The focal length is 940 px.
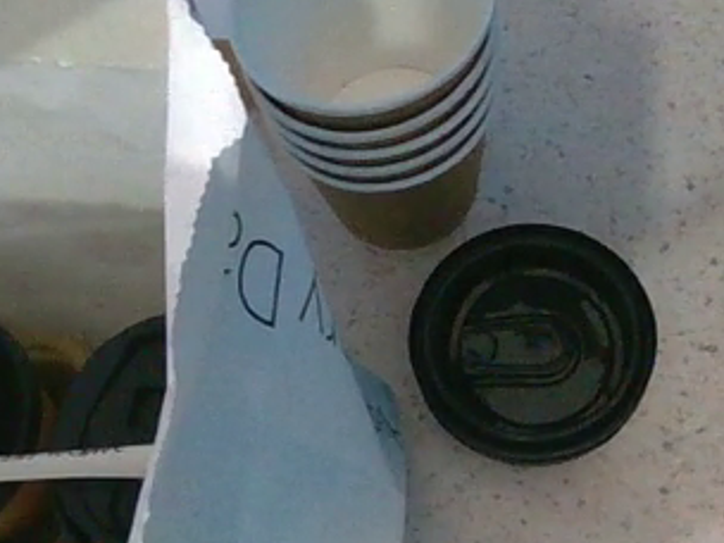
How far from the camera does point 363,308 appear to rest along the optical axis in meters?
0.411

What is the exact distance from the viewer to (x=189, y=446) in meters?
0.145

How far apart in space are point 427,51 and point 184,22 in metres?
0.228

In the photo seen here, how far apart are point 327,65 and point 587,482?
0.632ft

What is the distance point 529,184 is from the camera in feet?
1.388

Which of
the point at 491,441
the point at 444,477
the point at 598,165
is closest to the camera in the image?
the point at 491,441

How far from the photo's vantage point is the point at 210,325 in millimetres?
154

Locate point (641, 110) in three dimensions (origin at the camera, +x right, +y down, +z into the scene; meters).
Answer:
(0.127, -0.073, 0.429)

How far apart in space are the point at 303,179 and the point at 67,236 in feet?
0.453

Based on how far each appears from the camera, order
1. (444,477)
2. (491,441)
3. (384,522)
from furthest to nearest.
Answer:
(444,477)
(491,441)
(384,522)

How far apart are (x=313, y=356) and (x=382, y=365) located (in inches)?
7.02

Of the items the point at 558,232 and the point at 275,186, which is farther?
the point at 558,232

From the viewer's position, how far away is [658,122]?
1.397ft

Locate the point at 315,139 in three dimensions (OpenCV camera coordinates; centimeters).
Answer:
(-1.6, -4.4, 30.9)

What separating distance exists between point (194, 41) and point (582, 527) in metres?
0.272

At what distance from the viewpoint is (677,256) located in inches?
15.71

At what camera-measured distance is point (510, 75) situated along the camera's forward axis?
44.8 cm

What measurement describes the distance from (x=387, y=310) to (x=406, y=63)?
0.349ft

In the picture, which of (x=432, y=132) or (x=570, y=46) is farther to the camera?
(x=570, y=46)

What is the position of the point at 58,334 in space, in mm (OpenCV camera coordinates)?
(-126, 26, 380)

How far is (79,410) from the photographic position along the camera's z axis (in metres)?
0.295

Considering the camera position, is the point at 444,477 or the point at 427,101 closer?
the point at 427,101

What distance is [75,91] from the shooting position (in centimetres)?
23.1
